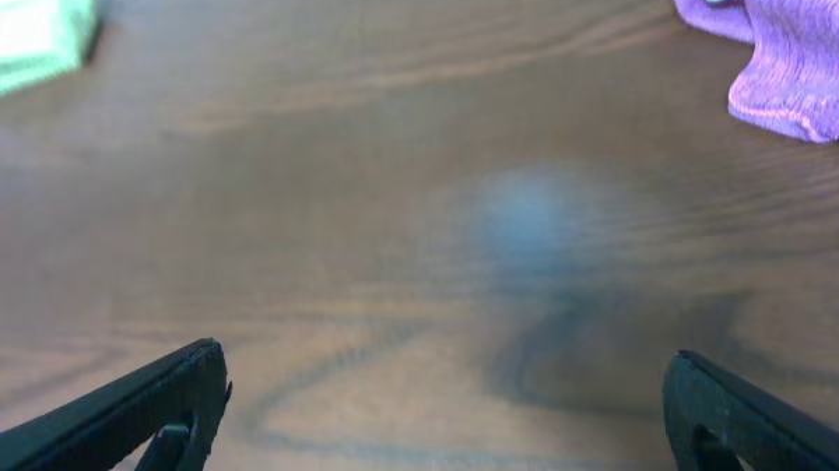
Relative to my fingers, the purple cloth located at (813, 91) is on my right.
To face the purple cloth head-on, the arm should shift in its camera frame up.
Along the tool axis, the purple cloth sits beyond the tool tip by 17.1 centimeters.
